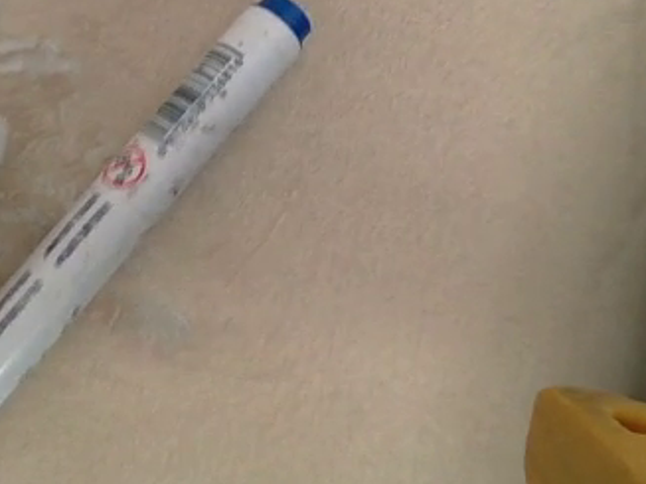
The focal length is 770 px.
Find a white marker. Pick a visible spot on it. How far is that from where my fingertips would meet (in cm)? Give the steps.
Where the fingertips would meet: pixel (239, 428), depth ≈ 9.4 cm
White marker: pixel (147, 176), depth ≈ 14.1 cm
Forward = object depth − fingertip depth = 14.1 − 9.4 = 4.7 cm
Right of the fingertips ≈ -1.6 cm
Down from the fingertips ≈ -2.9 cm
Straight-line distance = √(forward² + right² + down²) = √(4.7² + (-1.6)² + (-2.9)²) = 5.7 cm
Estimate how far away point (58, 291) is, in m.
0.134
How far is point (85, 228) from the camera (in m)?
0.137
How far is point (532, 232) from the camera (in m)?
0.171
